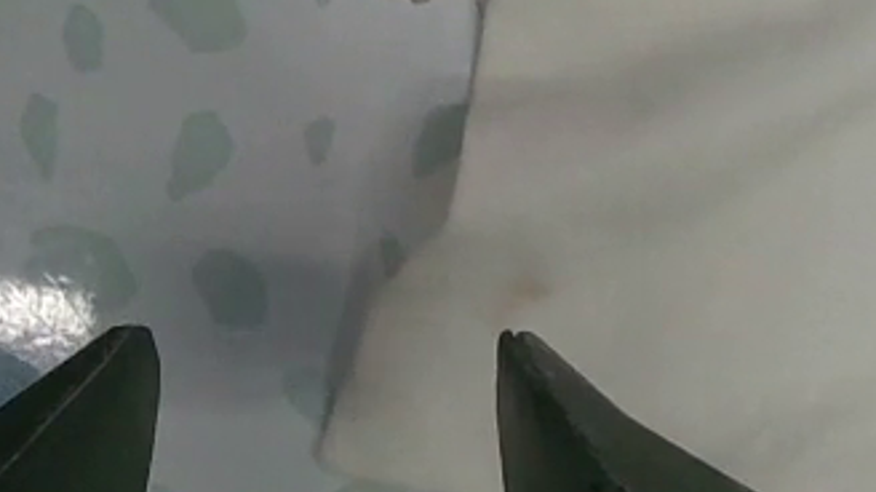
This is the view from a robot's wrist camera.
For the fingertips to be even with the cloth at (x=839, y=167), the arm must advance two inches.
Compared with the fingertips, the cloth at (x=839, y=167) sits off to the side by four inches right.
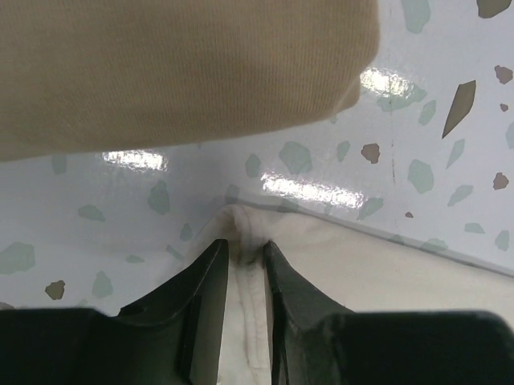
Compared with the fingertips, the cloth at (x=102, y=75) sits off to the side by one inch left.
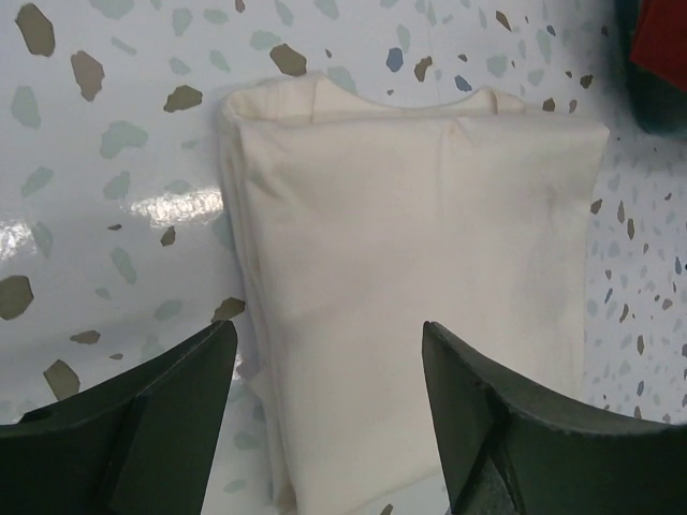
Compared with the fingertips, the cream cloth at (x=382, y=220) sits off to the side by one inch right.
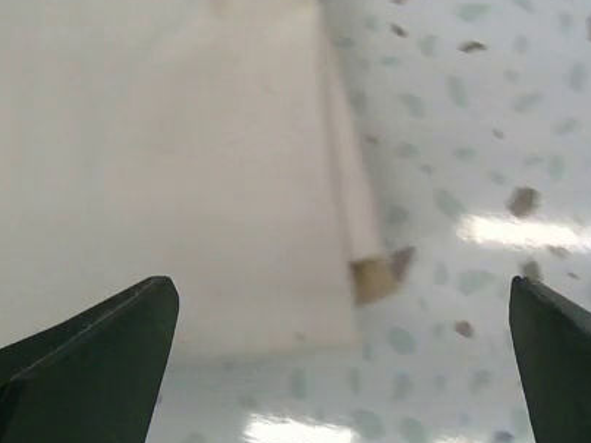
Compared with the fingertips, the cream cloth at (x=119, y=103) sits off to the side by four inches left.
